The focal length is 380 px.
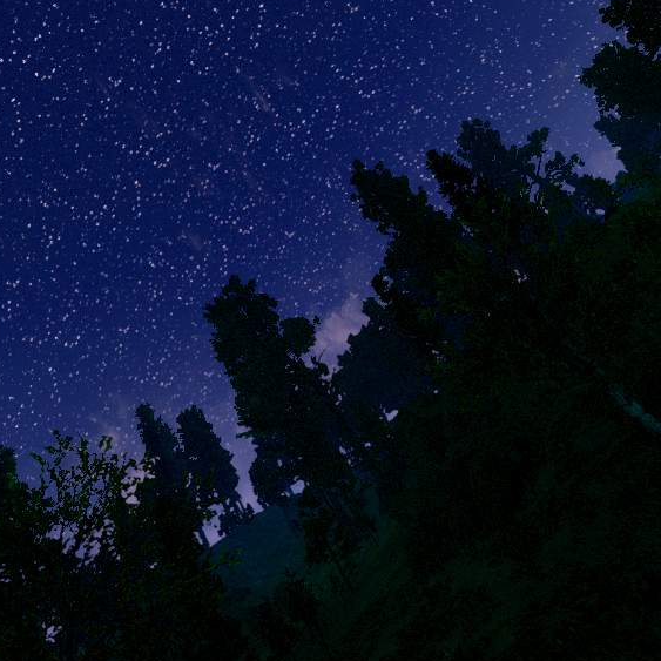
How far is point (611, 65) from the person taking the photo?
68675mm

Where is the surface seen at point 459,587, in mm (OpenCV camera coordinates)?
(6859, 13527, 19323)

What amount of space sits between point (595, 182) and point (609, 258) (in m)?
69.7

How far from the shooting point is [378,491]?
6972cm

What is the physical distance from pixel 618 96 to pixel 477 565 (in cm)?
8829

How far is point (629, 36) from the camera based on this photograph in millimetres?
43146

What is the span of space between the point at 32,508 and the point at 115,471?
11.5ft

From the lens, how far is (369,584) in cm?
3746

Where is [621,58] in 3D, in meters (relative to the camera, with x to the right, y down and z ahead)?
(52.51, -49.00, 66.78)

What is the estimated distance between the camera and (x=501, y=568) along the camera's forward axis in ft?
55.4

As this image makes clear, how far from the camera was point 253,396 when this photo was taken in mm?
78312

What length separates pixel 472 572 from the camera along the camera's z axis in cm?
1971

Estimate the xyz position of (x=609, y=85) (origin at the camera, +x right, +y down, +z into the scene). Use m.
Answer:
(52.08, -45.62, 68.98)

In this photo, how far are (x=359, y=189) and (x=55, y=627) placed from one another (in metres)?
67.9

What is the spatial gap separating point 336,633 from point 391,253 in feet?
177

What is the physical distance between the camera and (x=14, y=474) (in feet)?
57.5

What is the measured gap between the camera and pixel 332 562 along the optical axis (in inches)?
2702
